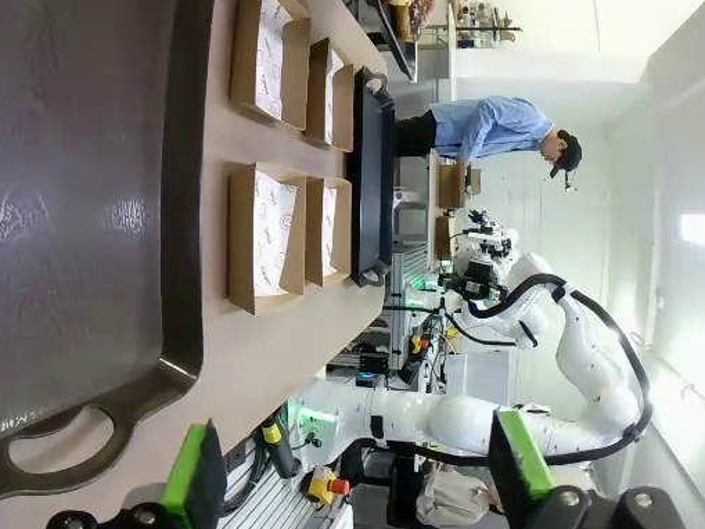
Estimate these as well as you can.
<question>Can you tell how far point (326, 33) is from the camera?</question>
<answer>It's about 696 millimetres away.</answer>
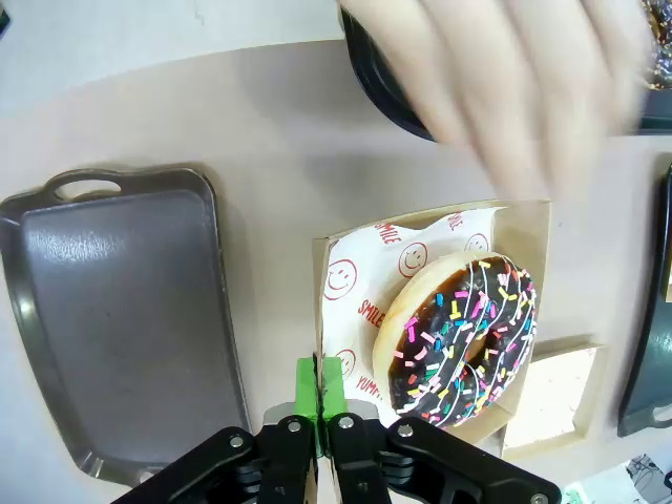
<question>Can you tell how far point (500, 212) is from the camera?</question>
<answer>It's about 179 millimetres away.</answer>
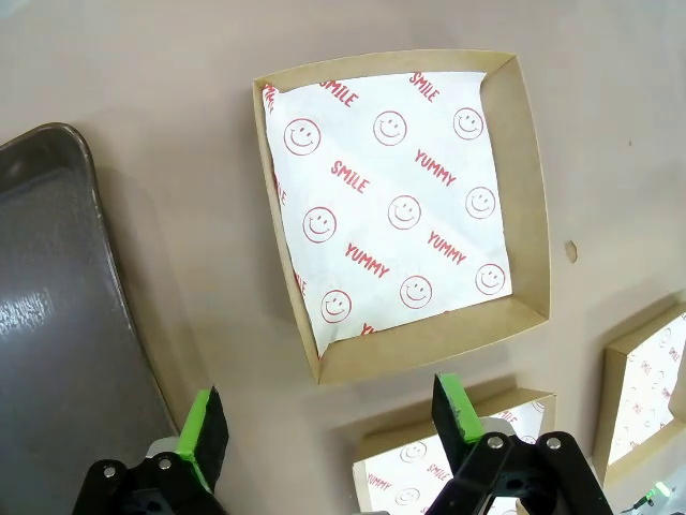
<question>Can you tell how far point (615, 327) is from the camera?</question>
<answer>It's about 238 millimetres away.</answer>
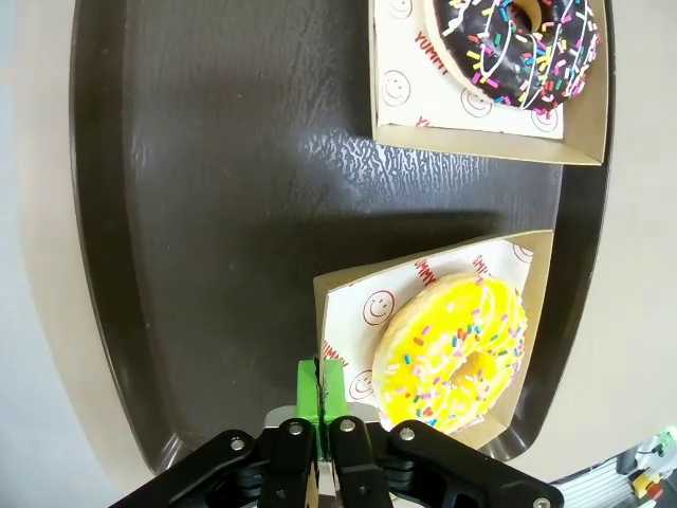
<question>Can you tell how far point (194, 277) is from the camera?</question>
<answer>It's about 200 millimetres away.</answer>
